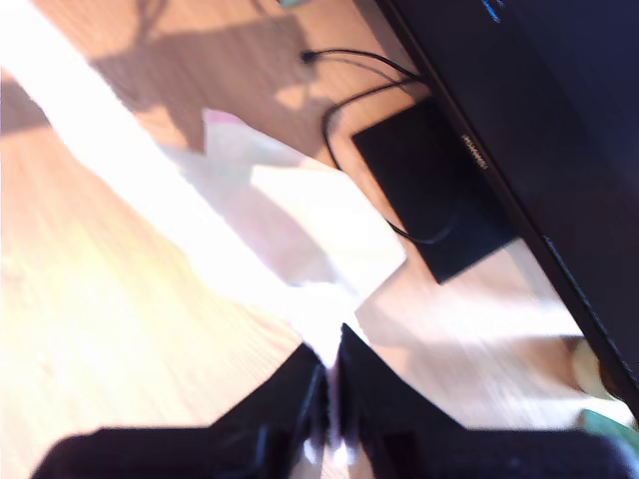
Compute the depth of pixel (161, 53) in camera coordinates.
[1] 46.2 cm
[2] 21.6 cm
1
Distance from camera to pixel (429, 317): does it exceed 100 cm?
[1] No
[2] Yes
1
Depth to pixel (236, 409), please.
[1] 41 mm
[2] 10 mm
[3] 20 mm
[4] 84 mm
4
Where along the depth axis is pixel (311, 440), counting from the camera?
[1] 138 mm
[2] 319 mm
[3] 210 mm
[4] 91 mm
4
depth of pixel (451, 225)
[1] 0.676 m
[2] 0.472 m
2
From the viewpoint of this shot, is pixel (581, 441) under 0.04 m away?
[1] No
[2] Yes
1
